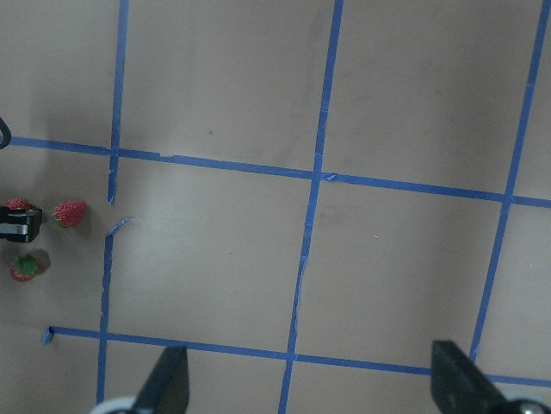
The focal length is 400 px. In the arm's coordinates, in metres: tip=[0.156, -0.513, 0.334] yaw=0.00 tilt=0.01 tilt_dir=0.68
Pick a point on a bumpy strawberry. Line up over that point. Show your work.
Bumpy strawberry: at (70, 211)
Where the gripper would land: (287, 228)
Offset right in the image ≈ -0.254 m
Offset up in the image ≈ 0.029 m
Image right, in the arm's axes = (cos(yaw), sin(yaw)) = (cos(0.00), sin(0.00)) = (1.000, 0.000)
Image up, in the arm's axes = (-sin(yaw), cos(yaw)) = (0.000, 1.000)
Move = offset right × image right + offset up × image up = -0.254 × (1.000, 0.000) + 0.029 × (0.000, 1.000) = (-0.254, 0.029) m
New position = tip + move = (0.156, -0.513) + (-0.254, 0.029) = (-0.098, -0.484) m
Distance to move = √((-0.254)² + 0.029²) = 0.256 m
Lined up to begin with (within 0.02 m)? 0.256 ≥ 0.02, so no
